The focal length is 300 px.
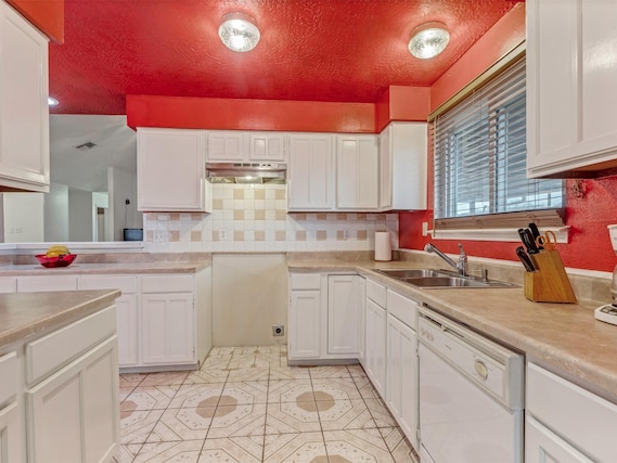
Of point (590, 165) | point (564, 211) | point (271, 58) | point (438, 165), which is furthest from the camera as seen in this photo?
point (438, 165)

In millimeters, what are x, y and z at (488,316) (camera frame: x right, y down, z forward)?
(590, 279, 992)

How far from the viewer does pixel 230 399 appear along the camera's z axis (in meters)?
2.02

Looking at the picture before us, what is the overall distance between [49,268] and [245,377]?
1874 millimetres

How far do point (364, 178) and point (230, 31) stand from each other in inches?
63.5

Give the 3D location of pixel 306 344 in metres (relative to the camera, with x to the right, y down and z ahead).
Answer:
(-0.02, 0.95, 2.49)

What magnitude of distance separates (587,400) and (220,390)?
82.0 inches

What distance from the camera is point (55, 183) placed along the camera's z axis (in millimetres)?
6138

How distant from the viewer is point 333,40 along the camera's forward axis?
189cm

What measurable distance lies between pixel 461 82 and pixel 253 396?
2.65 m

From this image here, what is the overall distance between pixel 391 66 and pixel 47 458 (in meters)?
2.76

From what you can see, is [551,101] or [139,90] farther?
[139,90]

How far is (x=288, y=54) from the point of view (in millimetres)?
2038

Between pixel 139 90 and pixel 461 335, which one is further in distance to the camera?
pixel 139 90

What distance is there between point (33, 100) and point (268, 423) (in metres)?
2.04

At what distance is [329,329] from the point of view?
8.18ft

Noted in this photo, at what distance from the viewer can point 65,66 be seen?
82.7 inches

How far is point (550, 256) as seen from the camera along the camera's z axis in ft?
3.87

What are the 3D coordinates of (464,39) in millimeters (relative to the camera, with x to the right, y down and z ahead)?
(997, -1230, 1928)

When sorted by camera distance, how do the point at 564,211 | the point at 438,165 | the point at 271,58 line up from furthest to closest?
the point at 438,165, the point at 271,58, the point at 564,211

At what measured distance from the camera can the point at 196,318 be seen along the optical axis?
2.41m

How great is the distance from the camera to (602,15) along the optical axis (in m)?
0.91

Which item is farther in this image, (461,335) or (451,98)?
(451,98)
